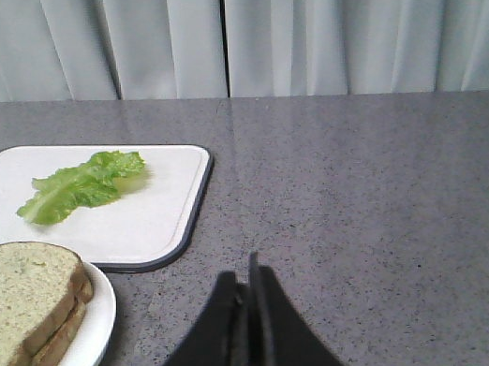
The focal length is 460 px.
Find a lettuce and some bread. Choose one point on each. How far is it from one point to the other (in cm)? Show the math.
Lettuce: at (87, 185), depth ≈ 53.6 cm
Bread: at (12, 307), depth ≈ 33.7 cm
Gap across the image ≈ 8.6 cm
Depth gap = 53.6 - 33.7 = 19.9 cm
Distance = sqrt(gap across the image^2 + depth gap^2) = sqrt(8.6^2 + 19.9^2) = 21.7 cm
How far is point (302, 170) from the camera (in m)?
0.57
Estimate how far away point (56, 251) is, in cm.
38.8
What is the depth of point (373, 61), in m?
0.74
